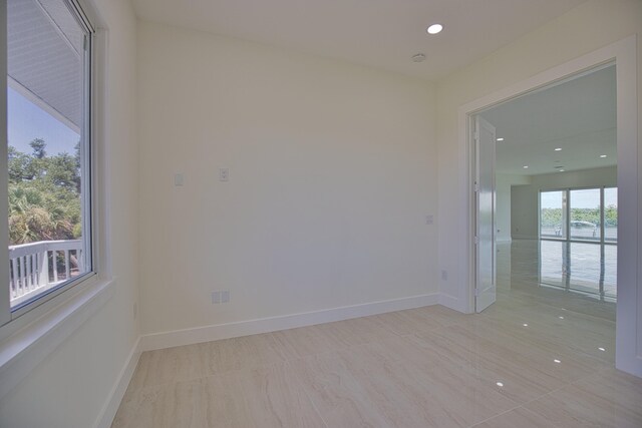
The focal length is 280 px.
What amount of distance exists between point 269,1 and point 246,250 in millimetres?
2167

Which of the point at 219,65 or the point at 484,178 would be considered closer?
the point at 219,65

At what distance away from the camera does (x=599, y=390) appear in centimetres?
190

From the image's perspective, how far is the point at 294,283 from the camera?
118 inches

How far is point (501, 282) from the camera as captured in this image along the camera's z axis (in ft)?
16.1

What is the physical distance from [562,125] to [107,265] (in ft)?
24.0

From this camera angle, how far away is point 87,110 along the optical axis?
1.61 meters

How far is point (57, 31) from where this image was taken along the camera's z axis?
130cm

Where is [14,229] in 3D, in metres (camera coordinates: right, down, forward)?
(-1.00, 0.05, 0.92)

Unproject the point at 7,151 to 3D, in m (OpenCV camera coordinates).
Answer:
(-0.97, -0.19, 0.87)

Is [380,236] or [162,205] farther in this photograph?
[380,236]

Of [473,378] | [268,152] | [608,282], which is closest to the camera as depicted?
[473,378]

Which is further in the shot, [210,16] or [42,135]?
[210,16]

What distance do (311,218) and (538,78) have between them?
2.53 m

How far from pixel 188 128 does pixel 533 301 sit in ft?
15.4

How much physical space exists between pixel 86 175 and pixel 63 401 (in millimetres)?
1106

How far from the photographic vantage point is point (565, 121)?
17.0 feet

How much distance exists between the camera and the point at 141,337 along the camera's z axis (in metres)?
2.44

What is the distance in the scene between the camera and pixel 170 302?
2.54 meters

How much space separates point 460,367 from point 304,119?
8.79 ft

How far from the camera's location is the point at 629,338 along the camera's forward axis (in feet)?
6.79

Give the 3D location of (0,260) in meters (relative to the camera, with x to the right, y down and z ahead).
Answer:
(-0.94, 0.13, 0.82)

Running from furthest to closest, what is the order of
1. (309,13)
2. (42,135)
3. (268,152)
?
(268,152) → (309,13) → (42,135)
